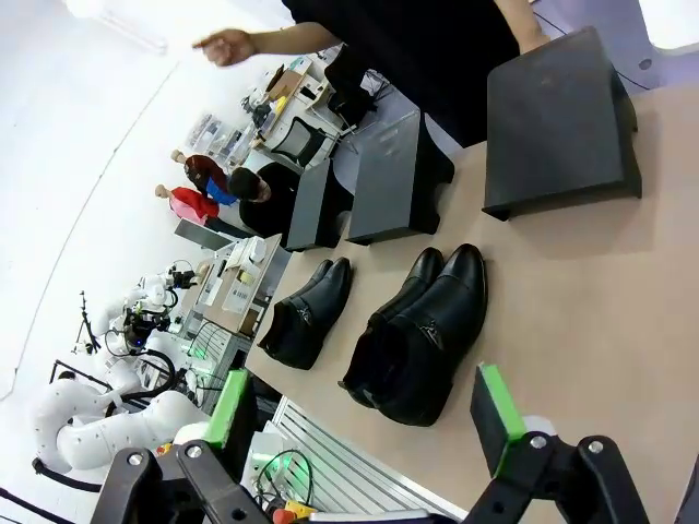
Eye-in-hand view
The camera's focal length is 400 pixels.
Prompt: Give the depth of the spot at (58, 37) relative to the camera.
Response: 3.60 meters

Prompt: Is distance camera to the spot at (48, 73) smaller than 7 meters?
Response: Yes

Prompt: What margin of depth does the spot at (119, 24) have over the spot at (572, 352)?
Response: 3.63 meters

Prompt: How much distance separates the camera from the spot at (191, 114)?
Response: 4.91 meters

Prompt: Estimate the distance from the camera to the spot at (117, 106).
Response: 4.25 meters

